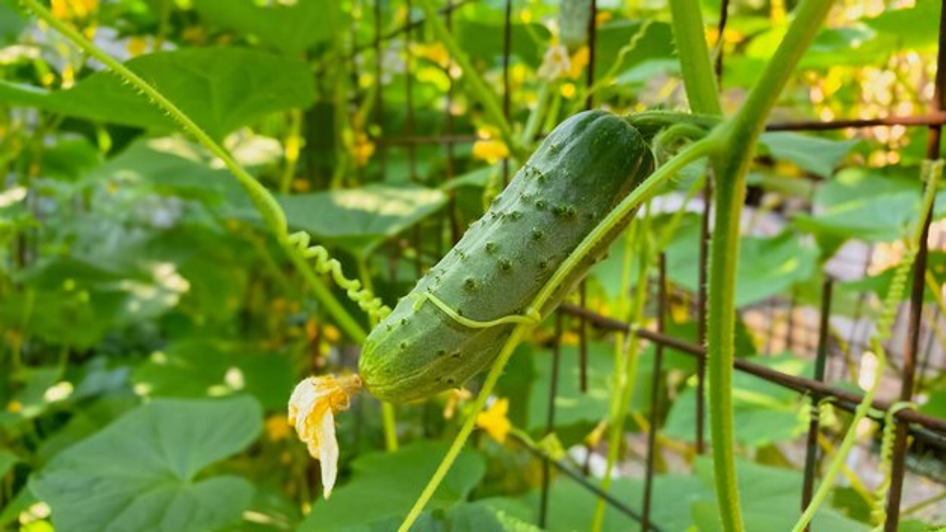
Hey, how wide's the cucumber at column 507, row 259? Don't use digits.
three centimetres
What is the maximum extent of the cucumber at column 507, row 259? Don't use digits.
ten centimetres
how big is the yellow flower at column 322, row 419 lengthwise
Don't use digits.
three centimetres
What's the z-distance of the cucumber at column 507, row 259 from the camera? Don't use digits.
thirty-seven centimetres
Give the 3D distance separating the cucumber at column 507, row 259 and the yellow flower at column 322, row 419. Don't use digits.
seven centimetres
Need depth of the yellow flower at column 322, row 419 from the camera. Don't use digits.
thirty-six centimetres
